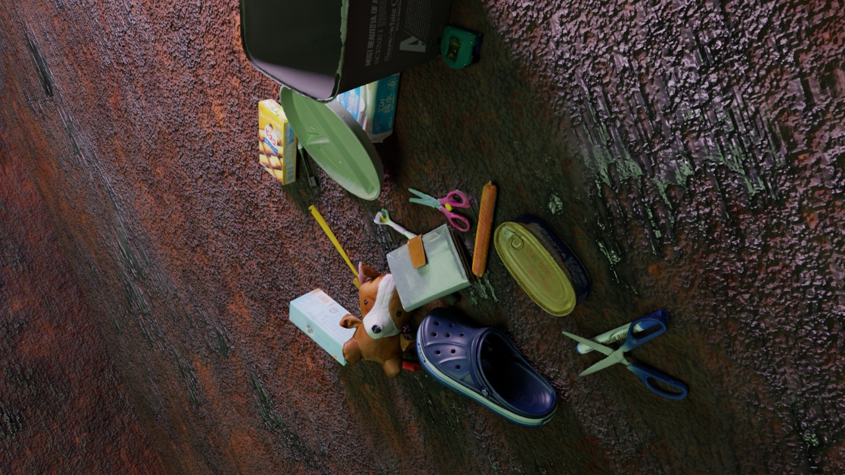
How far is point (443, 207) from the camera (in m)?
0.93
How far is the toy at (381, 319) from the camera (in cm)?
105.4
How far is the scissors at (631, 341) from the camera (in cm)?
78.5
